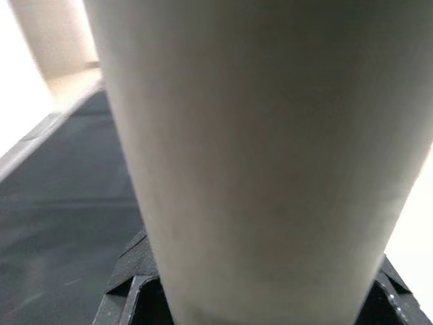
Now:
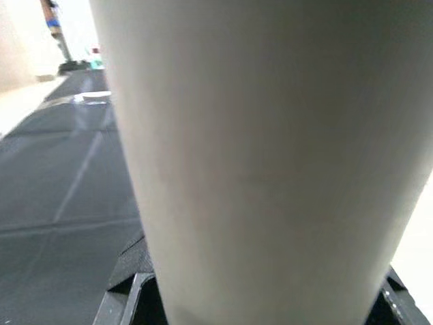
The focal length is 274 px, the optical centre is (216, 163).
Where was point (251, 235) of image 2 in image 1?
out of view
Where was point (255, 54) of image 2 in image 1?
out of view
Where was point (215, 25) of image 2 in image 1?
out of view
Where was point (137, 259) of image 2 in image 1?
on the gripper
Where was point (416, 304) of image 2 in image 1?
on the gripper
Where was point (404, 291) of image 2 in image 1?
on the gripper
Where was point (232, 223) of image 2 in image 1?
out of view
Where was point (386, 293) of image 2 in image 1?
on the gripper
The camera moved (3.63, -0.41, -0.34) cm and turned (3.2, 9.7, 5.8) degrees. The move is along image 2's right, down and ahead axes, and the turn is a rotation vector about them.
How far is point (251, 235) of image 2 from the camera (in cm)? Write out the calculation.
Match in image 1: out of view, so can't triangulate
Depth ≈ 4.9 cm
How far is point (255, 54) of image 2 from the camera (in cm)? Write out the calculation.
Match in image 1: out of view, so can't triangulate
Depth ≈ 3.5 cm
